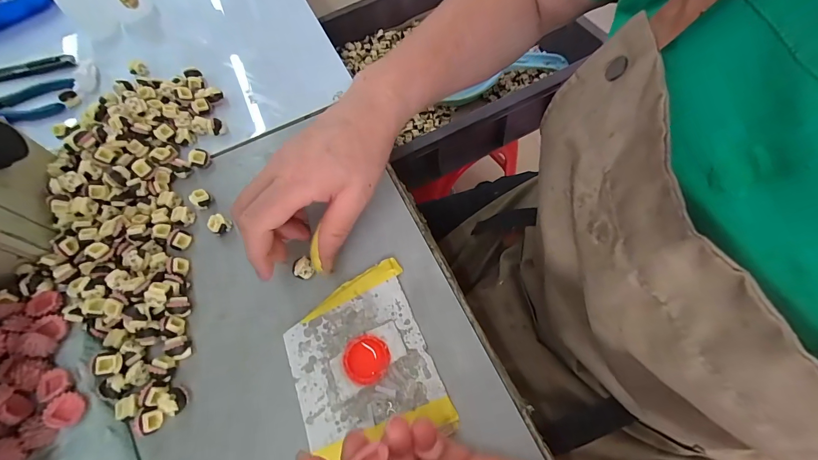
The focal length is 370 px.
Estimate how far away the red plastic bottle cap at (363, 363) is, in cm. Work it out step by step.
Edges: (366, 333), (366, 386)
Physical span: about 3.5 cm
Apparent span = 386 - 333 = 53 px
Distance = focal length * physical span / apparent span = 370 * 3.5 / 53 = 24.4 cm
